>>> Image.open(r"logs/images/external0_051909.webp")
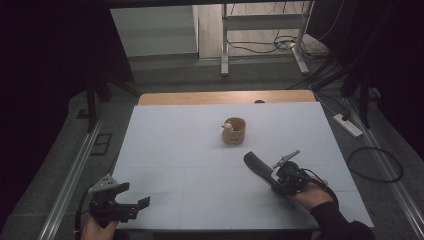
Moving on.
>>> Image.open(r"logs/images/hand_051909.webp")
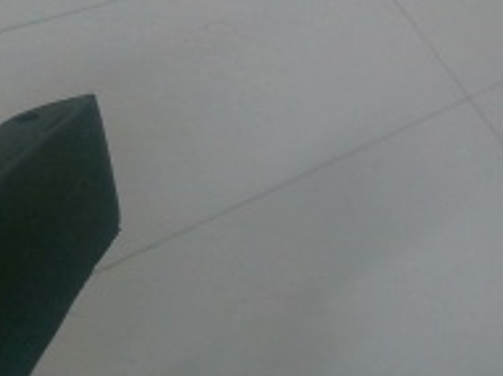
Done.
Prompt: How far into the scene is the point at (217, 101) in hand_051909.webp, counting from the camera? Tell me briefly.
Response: 8.1 inches.

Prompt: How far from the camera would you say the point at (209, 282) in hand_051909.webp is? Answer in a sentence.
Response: The point at (209, 282) in hand_051909.webp sits about 7.0 inches away.

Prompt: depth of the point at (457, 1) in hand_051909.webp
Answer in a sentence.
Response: It's about 9.5 inches away.

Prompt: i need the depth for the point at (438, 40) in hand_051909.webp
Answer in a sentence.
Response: The depth is 9.1 inches.

